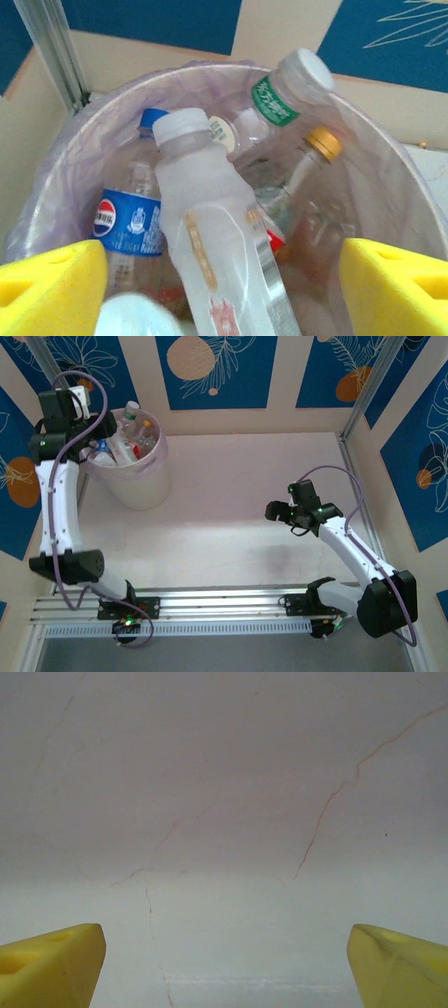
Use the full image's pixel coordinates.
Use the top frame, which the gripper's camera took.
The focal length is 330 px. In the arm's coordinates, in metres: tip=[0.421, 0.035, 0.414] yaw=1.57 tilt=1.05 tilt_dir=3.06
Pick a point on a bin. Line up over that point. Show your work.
Bin: pixel (406, 164)
Going straight down, the gripper lands at: (197, 304)
Gap right in the image ≈ 0.148 m
Gap up in the image ≈ 0.091 m
Image right, in the arm's axes = (cos(yaw), sin(yaw)) = (cos(1.57), sin(1.57)) = (0.001, 1.000)
Image up, in the arm's axes = (-sin(yaw), cos(yaw)) = (-1.000, 0.001)
Move = gap right × image right + gap up × image up = 0.148 × (0.001, 1.000) + 0.091 × (-1.000, 0.001) = (-0.091, 0.148) m
Target = tip + move = (0.421, 0.035) + (-0.091, 0.148) = (0.330, 0.183) m
Distance to move = √((-0.091)² + 0.148²) = 0.174 m
Lined up before the move (within 0.02 m)? 0.174 ≥ 0.02, so no
